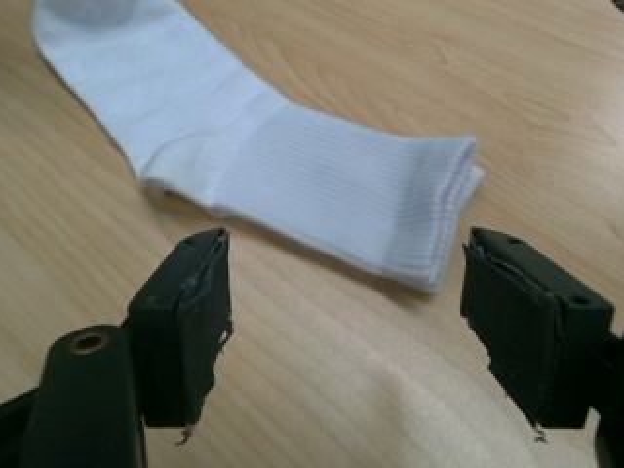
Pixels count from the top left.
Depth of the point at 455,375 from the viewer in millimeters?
162

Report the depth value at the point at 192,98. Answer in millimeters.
231

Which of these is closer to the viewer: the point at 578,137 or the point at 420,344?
point at 420,344

